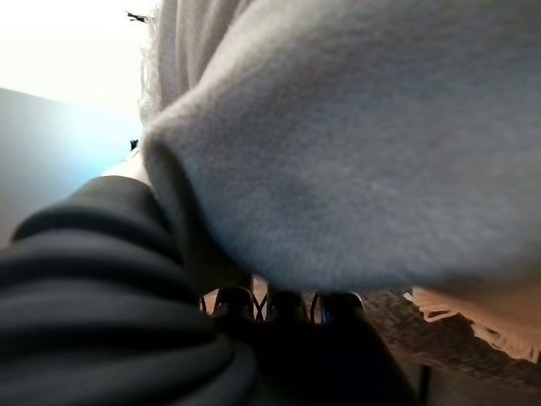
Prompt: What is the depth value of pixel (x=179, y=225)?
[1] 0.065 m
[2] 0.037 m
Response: [1]

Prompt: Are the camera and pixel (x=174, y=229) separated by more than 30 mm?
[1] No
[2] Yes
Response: [2]

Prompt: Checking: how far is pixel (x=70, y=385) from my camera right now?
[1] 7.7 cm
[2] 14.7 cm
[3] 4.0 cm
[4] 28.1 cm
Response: [3]

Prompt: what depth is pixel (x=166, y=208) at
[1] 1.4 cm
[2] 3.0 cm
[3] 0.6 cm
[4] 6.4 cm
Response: [4]

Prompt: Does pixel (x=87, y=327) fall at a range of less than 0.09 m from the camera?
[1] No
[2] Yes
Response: [2]

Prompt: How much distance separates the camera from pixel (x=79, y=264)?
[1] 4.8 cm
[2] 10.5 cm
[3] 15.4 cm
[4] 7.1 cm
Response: [1]

